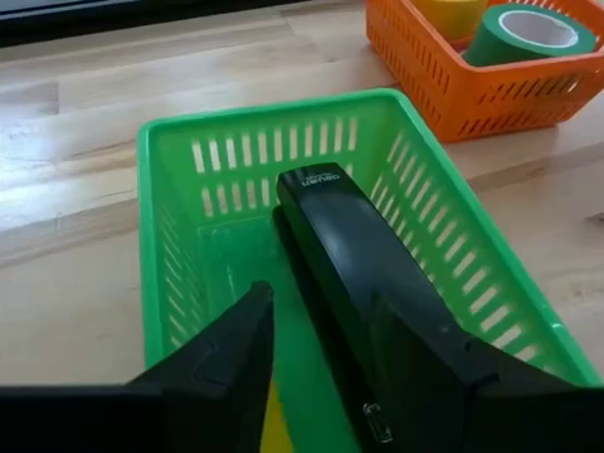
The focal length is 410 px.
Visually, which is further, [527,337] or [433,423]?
[527,337]

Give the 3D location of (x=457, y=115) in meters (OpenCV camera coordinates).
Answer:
(0.086, -0.062, 0.229)

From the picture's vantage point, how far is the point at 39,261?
19.0 cm

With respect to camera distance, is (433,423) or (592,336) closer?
(433,423)

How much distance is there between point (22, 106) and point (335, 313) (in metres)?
0.248

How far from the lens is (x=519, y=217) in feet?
0.736

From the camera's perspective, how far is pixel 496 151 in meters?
0.254

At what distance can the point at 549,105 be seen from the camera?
0.241 m

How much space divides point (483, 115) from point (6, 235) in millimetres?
262

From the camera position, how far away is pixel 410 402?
79 mm

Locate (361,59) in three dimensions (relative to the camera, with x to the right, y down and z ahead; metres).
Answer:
(0.044, -0.124, 0.305)

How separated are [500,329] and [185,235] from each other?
0.419 feet

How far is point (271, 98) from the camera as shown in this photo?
10.73 inches

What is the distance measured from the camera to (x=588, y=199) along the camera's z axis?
235mm

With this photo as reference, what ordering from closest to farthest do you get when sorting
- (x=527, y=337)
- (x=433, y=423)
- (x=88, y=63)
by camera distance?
1. (x=433, y=423)
2. (x=527, y=337)
3. (x=88, y=63)

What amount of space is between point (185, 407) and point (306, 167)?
146mm

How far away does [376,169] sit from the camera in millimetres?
200

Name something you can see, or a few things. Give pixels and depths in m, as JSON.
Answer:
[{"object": "green basket", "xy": [151, 252], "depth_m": 0.133}, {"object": "black stapler", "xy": [351, 257], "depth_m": 0.145}]
